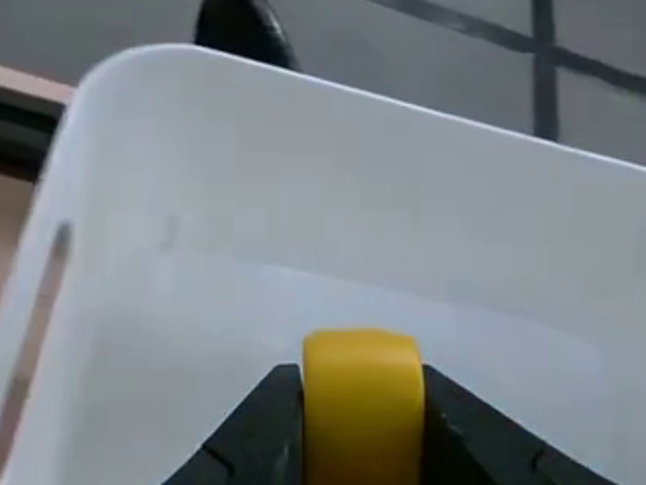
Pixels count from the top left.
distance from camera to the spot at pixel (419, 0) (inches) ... 67.9
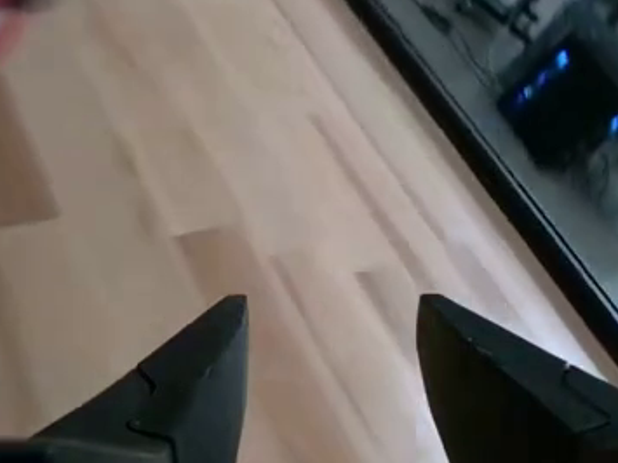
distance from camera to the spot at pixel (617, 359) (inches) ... 15.6
